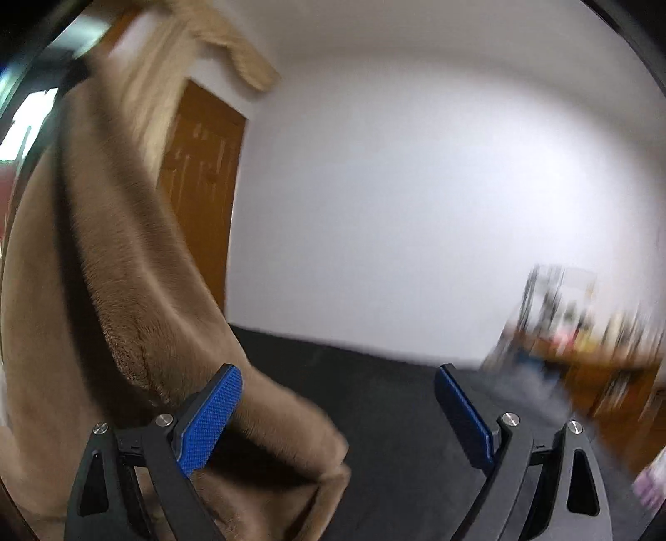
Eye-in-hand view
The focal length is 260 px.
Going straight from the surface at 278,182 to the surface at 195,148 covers 0.7 m.
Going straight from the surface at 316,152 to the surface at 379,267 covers 0.9 m.
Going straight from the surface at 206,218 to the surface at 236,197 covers 0.3 m.
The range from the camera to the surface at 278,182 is 1.8 m.
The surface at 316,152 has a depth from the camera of 1.7 m.
